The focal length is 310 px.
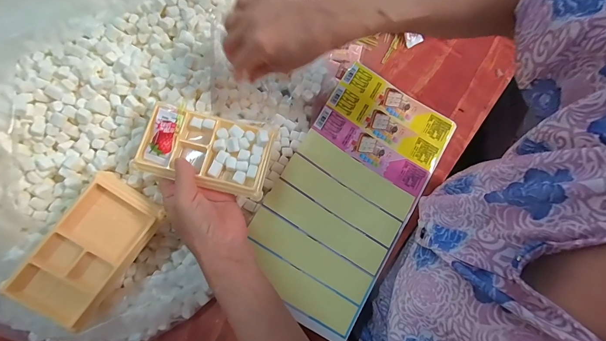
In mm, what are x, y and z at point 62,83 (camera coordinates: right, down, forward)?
(-261, -94, 328)

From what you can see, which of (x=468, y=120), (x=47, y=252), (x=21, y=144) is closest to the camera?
(x=47, y=252)

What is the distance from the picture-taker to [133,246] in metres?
0.306

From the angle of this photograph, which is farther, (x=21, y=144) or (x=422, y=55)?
(x=422, y=55)

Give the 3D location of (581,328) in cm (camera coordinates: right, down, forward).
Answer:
(15.6, 8.9, 17.3)

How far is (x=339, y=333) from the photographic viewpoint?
14.31 inches

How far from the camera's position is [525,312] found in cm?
19.8

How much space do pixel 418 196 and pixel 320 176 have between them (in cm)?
13.6

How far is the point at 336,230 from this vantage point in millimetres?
389

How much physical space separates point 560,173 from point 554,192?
2.3 cm

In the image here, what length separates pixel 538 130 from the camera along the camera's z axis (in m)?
0.275

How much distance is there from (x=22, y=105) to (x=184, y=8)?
0.213 meters

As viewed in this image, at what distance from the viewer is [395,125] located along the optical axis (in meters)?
0.434

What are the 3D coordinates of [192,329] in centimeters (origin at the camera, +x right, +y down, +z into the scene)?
(-13.5, 19.5, 36.6)

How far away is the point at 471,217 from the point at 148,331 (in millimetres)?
363

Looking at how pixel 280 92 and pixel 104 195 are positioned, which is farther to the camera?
pixel 280 92

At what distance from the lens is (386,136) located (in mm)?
428

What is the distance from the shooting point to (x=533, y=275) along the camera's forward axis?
21.6 cm

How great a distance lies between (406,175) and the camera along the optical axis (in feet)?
1.377

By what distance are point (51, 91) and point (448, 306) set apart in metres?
0.448

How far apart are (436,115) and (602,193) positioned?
263 millimetres

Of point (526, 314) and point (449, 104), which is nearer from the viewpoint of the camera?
point (526, 314)

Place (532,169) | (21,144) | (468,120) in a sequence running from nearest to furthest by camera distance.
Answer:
(532,169) < (21,144) < (468,120)
